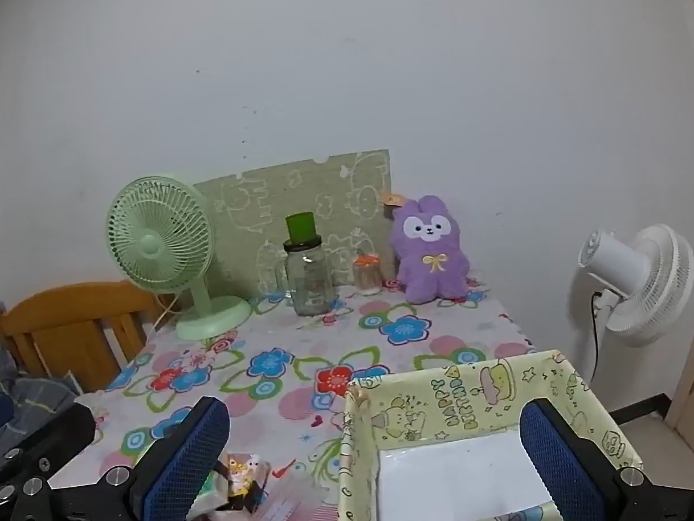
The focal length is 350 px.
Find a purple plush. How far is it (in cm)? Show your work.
Location: (425, 232)
Endpoints: (397, 255), (459, 243)
Apparent size = √((459 - 397)² + (255 - 243)²) = 63 px
Physical size ≈ 12.0 cm
Depth = focal length × physical size / apparent size = 350 × 12.0 / 63 = 66.7 cm
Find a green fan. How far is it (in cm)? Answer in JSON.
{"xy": [159, 224], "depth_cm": 48.6}
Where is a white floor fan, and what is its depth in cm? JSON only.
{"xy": [647, 276], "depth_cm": 57.3}
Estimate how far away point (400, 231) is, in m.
0.665
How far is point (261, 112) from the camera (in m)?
0.625
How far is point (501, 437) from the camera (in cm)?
31.0
